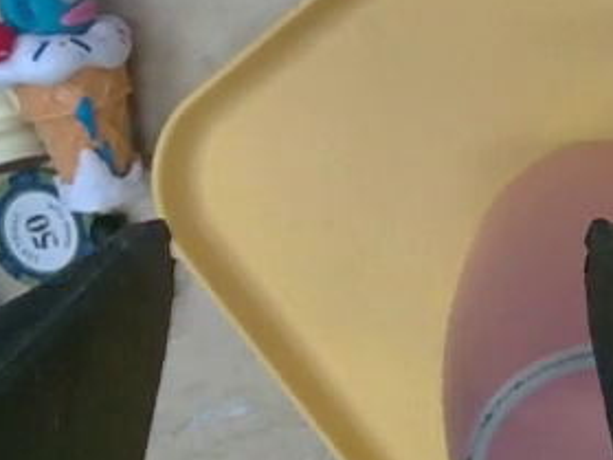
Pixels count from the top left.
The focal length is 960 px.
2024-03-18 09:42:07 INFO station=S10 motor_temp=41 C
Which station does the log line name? S10
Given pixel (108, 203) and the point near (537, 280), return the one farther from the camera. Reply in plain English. Pixel (108, 203) is more distant.
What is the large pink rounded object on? A yellow tray
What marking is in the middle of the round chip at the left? It has the number 50 printed on a white centre.
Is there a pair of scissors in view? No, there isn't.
